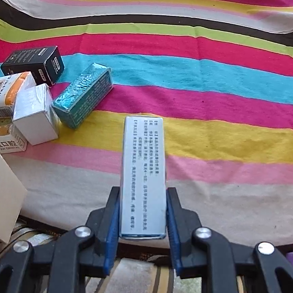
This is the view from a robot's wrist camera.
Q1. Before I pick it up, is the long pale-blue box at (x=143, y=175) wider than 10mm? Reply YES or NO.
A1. YES

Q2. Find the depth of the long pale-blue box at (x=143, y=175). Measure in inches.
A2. 4.4in

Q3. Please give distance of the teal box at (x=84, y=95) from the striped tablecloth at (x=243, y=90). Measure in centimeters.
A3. 18.5cm

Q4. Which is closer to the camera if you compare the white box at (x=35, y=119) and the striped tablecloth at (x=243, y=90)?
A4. the white box

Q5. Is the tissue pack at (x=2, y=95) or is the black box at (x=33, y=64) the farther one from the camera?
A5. the black box

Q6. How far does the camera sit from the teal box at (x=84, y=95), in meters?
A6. 0.194m

